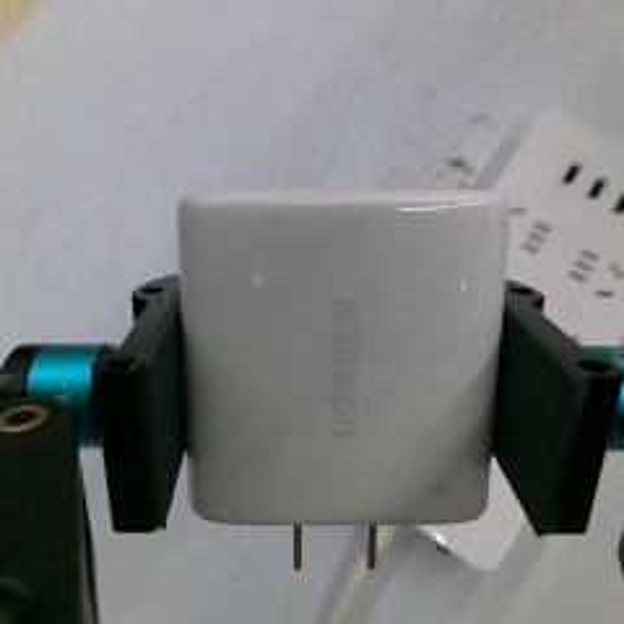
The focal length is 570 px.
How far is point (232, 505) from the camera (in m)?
0.09
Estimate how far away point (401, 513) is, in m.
0.09
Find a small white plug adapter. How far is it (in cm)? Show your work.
Location: (344, 282)
Opposite edges: (343, 193), (343, 521)
Size in the image = 521 − 193 = 328 px
True size ≈ 5.3 cm
Distance = focal length × true size / size in the image = 570 × 5.3 / 328 = 9.2 cm
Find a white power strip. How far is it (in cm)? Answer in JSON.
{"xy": [599, 204], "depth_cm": 27.5}
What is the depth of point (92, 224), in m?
0.30
